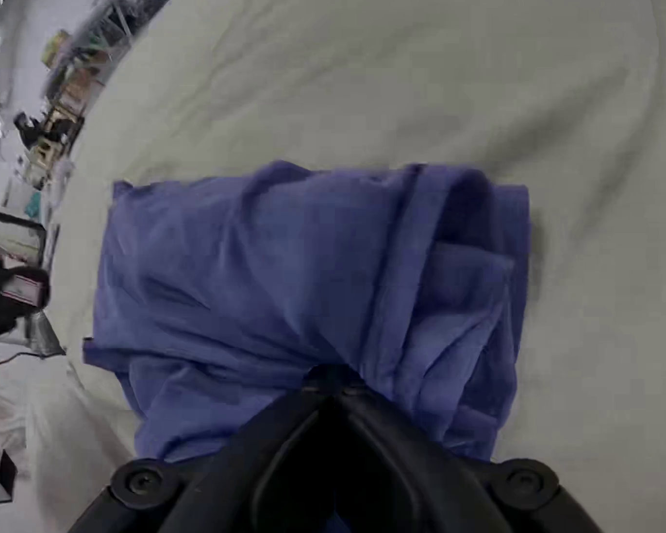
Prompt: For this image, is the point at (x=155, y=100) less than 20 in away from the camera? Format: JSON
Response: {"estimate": true}

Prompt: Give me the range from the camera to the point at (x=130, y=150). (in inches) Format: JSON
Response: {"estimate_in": 10.5}

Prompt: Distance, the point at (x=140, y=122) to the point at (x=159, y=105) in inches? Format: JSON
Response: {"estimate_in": 1.8}

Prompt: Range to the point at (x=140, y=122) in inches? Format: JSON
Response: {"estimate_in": 10.6}

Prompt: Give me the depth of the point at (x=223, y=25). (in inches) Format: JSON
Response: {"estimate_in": 9.1}

